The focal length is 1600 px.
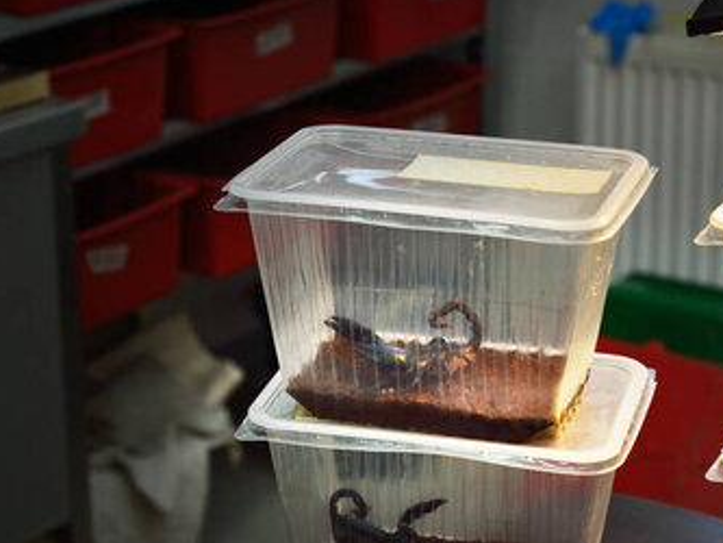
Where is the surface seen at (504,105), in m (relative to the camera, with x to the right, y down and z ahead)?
(0.31, -0.36, 3.51)

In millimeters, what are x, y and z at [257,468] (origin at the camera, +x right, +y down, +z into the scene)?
(-199, 375, 3063)

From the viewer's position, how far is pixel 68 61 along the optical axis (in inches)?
104

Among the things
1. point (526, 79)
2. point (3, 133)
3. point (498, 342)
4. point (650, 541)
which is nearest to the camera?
point (498, 342)

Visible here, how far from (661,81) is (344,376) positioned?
7.13 ft

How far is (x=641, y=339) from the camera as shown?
297cm

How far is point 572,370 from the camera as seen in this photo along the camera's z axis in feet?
3.29

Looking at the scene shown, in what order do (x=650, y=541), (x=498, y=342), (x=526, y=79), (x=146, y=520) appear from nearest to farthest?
(x=498, y=342) → (x=650, y=541) → (x=146, y=520) → (x=526, y=79)

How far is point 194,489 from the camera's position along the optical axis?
264 cm

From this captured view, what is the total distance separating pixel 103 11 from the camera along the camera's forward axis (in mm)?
2555

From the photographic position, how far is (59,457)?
2.17 meters

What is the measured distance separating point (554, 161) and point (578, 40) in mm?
2161

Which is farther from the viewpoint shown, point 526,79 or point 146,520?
point 526,79

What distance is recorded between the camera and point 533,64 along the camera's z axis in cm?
342

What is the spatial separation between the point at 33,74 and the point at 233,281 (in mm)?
1319

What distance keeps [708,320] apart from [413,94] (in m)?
0.77

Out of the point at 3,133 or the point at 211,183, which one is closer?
the point at 3,133

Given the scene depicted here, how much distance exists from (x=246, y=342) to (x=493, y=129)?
2.43 ft

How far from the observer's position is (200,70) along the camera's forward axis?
2.60 m

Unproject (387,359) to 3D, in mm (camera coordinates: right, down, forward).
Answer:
(16, 54, 992)

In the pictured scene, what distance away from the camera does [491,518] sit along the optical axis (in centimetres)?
99

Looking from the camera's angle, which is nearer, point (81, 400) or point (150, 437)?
point (81, 400)

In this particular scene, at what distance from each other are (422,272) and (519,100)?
2533 mm
